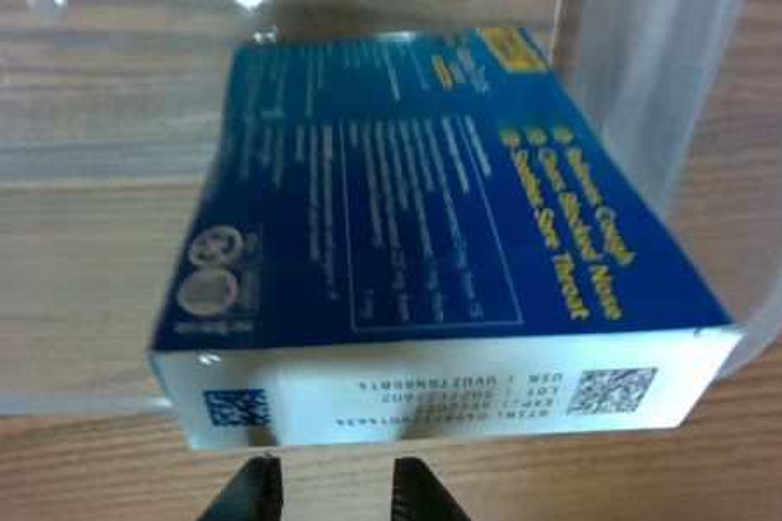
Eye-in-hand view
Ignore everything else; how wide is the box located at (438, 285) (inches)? 3.0 inches
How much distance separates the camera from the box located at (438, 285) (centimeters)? 8.5 centimeters
